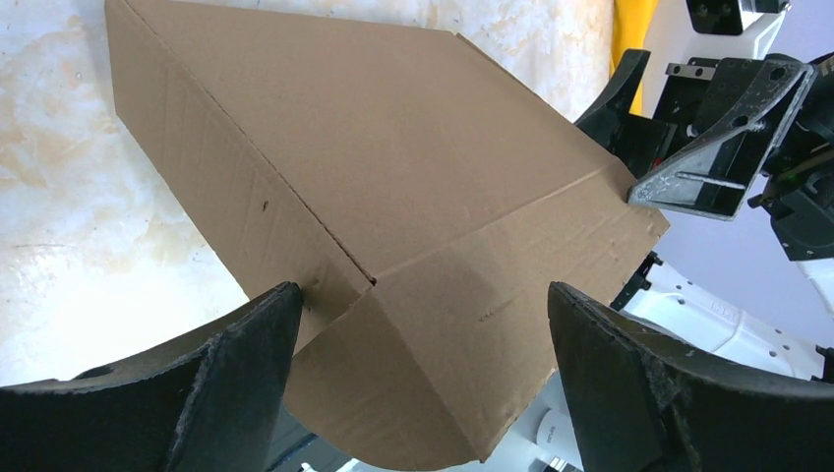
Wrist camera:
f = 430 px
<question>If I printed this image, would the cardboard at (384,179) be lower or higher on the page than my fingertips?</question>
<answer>Higher.</answer>
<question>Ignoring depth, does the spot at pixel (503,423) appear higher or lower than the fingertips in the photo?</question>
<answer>Lower.</answer>
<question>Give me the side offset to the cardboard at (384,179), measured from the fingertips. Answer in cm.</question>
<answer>Left by 1.5 cm.</answer>
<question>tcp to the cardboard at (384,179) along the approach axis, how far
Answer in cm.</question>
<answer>4.1 cm.</answer>
